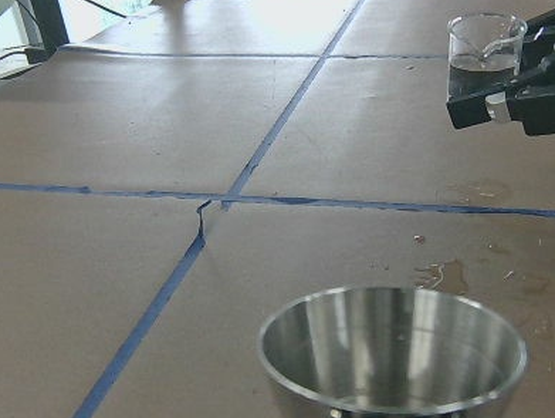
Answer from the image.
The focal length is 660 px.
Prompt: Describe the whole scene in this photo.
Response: A brown-covered table is marked with crossing lines of blue tape, and there are a few wet spots on its right side. A shiny metal container is close to the camera at the bottom. At the upper right, a black gripper holds a clear glass beaker with some liquid in it.

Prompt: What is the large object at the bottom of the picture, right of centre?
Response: A shiny metal cup or bowl

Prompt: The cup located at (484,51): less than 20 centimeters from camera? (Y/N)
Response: N

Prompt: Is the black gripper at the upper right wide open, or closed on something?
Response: Closed on a clear beaker

